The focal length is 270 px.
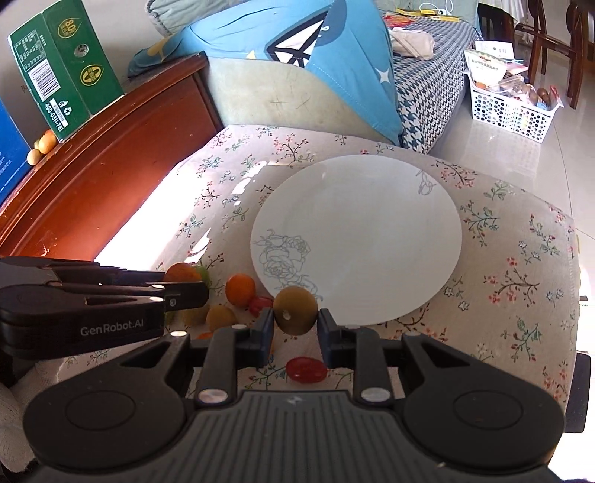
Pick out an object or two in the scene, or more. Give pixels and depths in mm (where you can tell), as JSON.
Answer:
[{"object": "brown kiwi", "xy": [295, 310], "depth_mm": 140}, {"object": "white basket", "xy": [510, 111], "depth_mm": 725}, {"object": "green box", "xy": [63, 63]}, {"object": "red tomato", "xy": [306, 370], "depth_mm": 187}, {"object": "wooden cabinet", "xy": [104, 178], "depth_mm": 336}]

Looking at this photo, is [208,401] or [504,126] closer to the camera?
[208,401]

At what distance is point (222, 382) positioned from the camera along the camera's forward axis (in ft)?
0.205

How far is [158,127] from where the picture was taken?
1.249 feet

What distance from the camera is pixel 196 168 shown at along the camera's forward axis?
16.25 inches

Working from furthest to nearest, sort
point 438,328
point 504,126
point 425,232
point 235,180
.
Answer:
point 504,126
point 235,180
point 425,232
point 438,328

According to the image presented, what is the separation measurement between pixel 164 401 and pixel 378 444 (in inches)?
1.82

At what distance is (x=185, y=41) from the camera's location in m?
0.363

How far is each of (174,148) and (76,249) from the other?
23.5 cm

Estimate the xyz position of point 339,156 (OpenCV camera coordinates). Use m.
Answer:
(0.059, -0.119, 0.335)

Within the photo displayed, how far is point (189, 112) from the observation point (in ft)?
1.364

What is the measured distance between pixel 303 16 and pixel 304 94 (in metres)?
0.118

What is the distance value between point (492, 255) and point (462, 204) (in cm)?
6.6

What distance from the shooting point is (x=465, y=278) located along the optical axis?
0.686 feet

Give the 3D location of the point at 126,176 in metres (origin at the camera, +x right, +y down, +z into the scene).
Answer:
(-0.262, -0.115, 0.368)

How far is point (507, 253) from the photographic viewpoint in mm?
208

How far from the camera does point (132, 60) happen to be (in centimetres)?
50.2

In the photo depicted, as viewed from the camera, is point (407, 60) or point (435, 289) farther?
point (407, 60)
